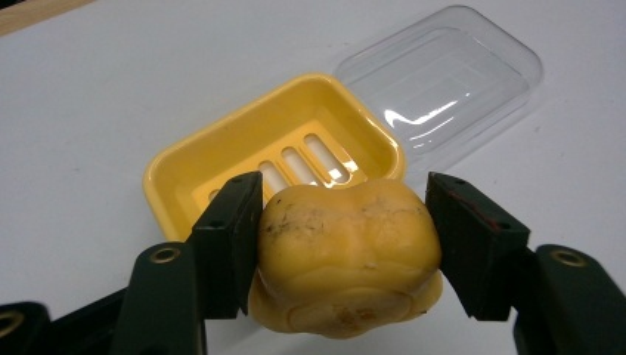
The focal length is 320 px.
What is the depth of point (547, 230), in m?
0.19
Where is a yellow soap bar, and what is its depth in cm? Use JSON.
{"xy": [347, 252], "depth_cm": 7.8}
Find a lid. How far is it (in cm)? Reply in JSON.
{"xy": [443, 74], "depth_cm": 24.2}
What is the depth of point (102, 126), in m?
0.23
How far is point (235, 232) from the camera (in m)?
0.07
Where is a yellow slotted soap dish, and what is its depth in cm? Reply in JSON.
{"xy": [173, 181], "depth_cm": 18.5}
